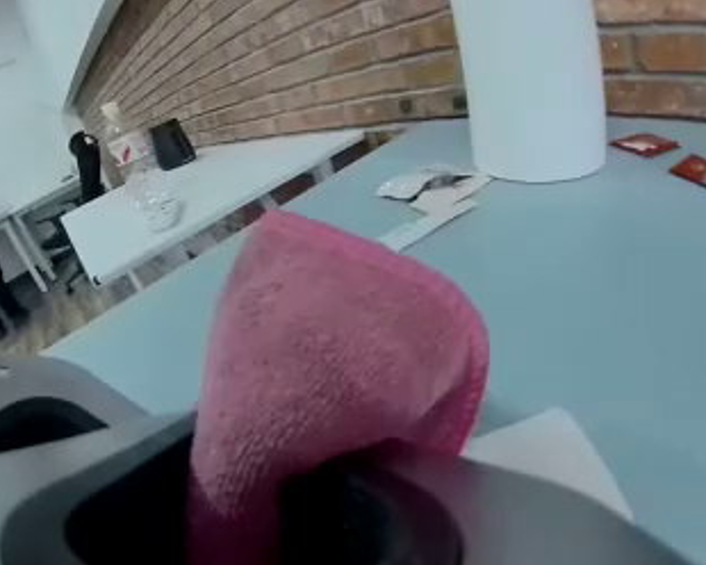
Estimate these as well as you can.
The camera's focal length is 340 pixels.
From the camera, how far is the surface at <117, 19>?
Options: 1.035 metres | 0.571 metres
1.035 metres

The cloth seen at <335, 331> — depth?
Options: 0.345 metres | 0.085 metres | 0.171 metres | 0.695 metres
0.085 metres

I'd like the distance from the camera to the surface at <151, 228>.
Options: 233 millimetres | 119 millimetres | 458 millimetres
458 millimetres

